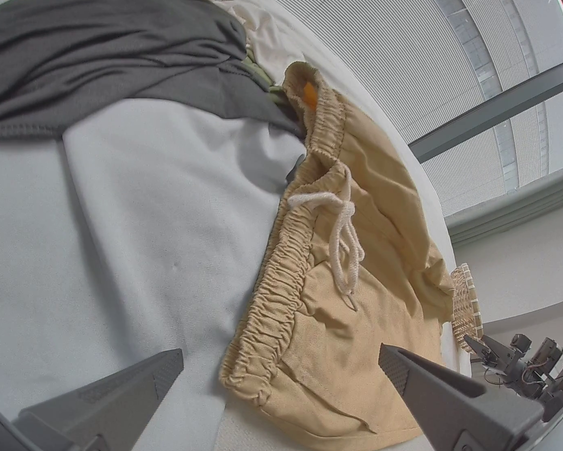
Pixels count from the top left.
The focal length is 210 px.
Q: Tell me the distance from the camera to point [315, 200].
A: 15.1 cm
Q: Which would the camera see as farther away: point [354, 192] or point [300, 357]?
A: point [354, 192]
Q: How far do you reckon point [289, 417] is from point [123, 122]?
A: 17.2 cm
Q: how far is it point [315, 200] to point [300, 357]
A: 10.5 cm
Q: Judge whether point [273, 60] lies more than 11 cm away from the camera. True or false?
A: true
Q: Is the separation between point [123, 122] and the camera under 4 cm? True or false?
A: false
Q: Estimate depth: point [239, 151].
A: 13.4 cm
Q: camera to point [289, 417] distance pls
A: 8.8 cm
